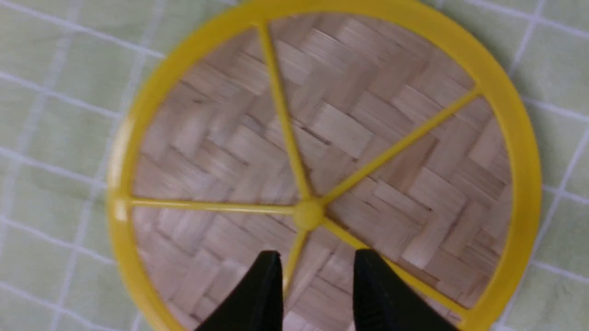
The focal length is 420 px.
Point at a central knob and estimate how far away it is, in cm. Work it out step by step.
Pixel: (309, 210)
Opposite edges: (308, 199), (308, 230)
Apparent size = 230 - 199 = 31 px
Real size ≈ 1.5 cm
Depth = focal length · real size / apparent size = 420 · 1.5 / 31 = 20.3 cm
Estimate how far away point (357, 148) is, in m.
0.203
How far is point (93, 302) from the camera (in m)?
0.252
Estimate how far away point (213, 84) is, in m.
0.216
